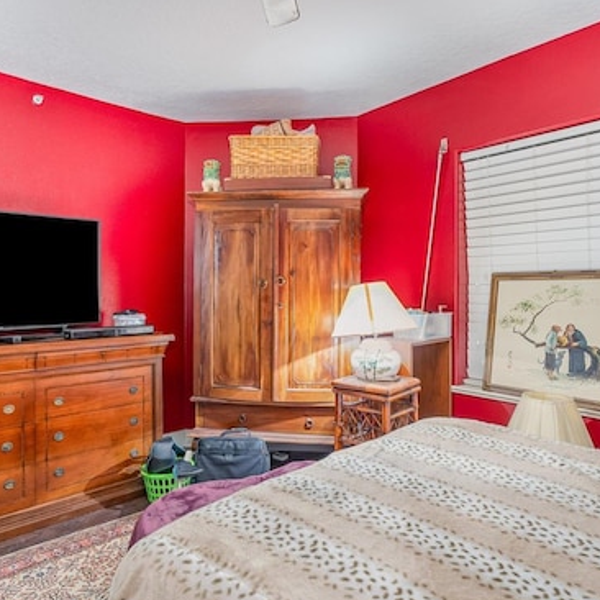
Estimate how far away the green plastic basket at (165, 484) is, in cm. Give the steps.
Edges: (140, 473), (197, 473)
True span ≈ 30.9 cm
Span in pixels = 197 - 140 = 57 px
Focal length ≈ 480 px
Depth = focal length · true span / span in pixels = 480 · 30.9 / 57 = 260.2 cm
